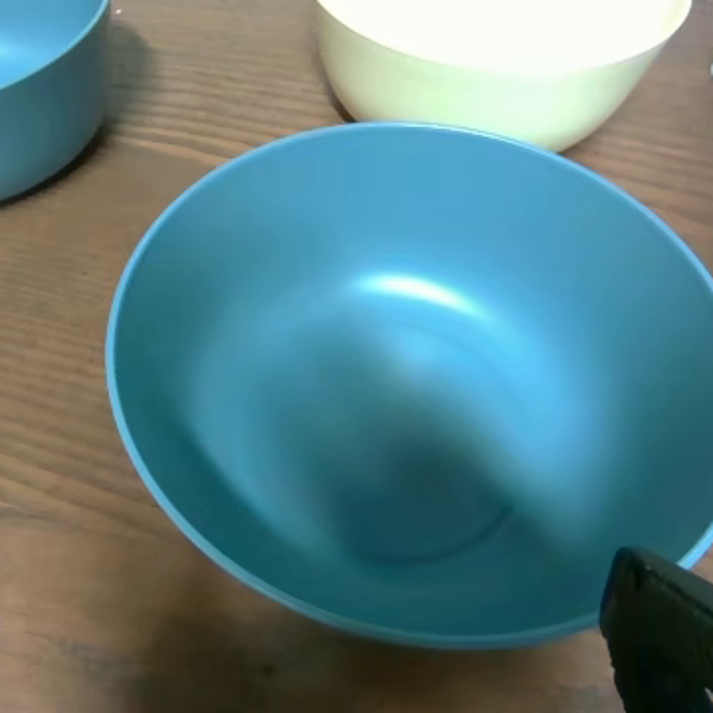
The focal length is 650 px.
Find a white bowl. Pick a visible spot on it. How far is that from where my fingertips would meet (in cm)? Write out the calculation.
Where the fingertips would meet: pixel (277, 584), depth ≈ 9.5 cm
White bowl: pixel (523, 68), depth ≈ 23.9 cm
Ahead = object depth − fingertip depth = 23.9 − 9.5 = 14.4 cm
Right of the fingertips ≈ 9.1 cm
Down from the fingertips ≈ -14.2 cm
Total distance = √(ahead² + right² + down²) = √(14.4² + 9.1² + (-14.2)²) = 22.2 cm
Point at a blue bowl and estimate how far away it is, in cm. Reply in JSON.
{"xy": [430, 379], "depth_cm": 23.1}
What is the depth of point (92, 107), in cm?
28.4
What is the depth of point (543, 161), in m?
0.208
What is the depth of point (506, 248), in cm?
22.7
